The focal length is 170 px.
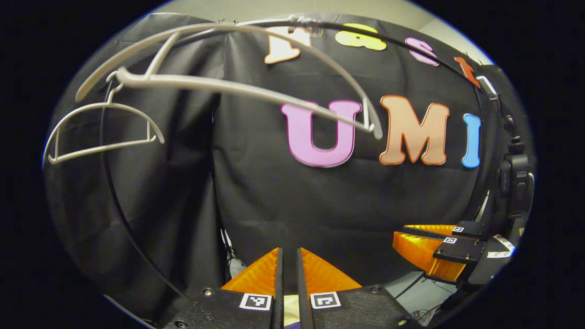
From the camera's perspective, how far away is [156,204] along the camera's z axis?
0.41 m

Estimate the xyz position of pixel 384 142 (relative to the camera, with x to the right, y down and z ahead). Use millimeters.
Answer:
(347, -98, 554)

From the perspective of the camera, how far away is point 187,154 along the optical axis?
1.827 ft

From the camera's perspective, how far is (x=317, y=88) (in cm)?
61.3

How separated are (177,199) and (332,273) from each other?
0.63 m

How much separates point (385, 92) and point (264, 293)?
747 mm

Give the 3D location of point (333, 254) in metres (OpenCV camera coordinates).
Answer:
(0.185, 0.450, 0.619)

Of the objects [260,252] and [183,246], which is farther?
[260,252]

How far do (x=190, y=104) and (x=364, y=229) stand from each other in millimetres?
927

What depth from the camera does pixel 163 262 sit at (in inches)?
15.36

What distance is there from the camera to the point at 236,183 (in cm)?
70.9

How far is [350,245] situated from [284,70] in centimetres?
91.4

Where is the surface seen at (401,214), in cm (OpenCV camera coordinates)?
(45.4, 22.8, 55.2)

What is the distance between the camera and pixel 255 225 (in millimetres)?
691

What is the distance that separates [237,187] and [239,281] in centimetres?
66.9

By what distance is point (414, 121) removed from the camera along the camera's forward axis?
0.50 metres

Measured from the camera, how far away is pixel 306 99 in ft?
2.06

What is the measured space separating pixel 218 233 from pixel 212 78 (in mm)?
866

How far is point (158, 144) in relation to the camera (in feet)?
1.42
